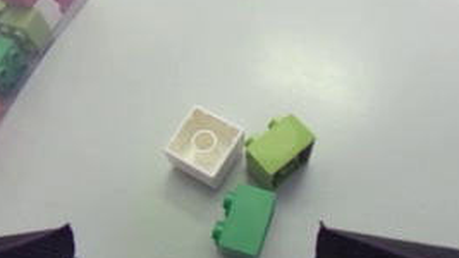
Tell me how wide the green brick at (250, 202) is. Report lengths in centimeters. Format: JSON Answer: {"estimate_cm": 2.0}
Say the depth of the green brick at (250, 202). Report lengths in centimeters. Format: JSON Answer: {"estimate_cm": 18.1}
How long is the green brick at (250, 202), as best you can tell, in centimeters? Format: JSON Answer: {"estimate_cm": 3.3}
